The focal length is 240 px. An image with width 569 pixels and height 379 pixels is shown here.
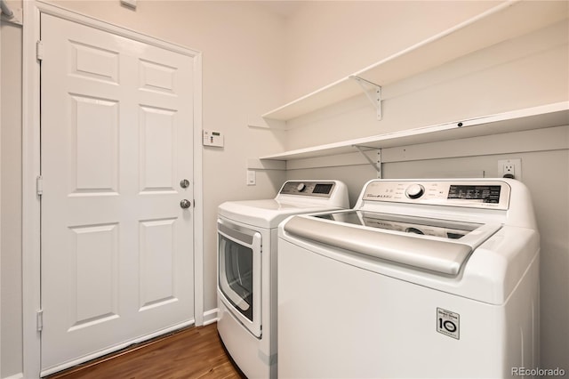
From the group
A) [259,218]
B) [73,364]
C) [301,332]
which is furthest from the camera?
[73,364]

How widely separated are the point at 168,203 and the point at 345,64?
5.43 feet

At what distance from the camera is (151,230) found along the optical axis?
5.56 feet

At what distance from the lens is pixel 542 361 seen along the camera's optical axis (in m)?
0.98

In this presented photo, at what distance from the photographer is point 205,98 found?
75.2 inches

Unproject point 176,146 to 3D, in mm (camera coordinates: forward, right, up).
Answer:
(1783, -796, 318)

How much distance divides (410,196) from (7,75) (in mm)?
2164

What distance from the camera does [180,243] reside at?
1805mm

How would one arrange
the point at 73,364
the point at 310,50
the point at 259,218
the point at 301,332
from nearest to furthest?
the point at 301,332, the point at 259,218, the point at 73,364, the point at 310,50

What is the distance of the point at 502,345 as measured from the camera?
19.3 inches

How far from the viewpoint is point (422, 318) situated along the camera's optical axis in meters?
0.59

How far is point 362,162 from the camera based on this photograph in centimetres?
165

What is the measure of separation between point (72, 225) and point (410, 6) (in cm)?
236

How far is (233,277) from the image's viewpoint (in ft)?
5.05

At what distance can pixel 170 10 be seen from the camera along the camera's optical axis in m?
1.75

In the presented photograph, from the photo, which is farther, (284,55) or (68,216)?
(284,55)

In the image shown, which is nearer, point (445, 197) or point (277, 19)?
point (445, 197)

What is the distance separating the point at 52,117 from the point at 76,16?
2.06 ft

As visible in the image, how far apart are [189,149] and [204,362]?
4.63 ft

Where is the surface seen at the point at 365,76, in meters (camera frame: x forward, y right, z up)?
(1.41, 0.47, 0.66)

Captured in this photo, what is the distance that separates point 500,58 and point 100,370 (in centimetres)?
263

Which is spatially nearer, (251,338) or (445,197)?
(445,197)

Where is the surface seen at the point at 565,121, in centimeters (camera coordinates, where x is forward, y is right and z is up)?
(89, 103, 25)
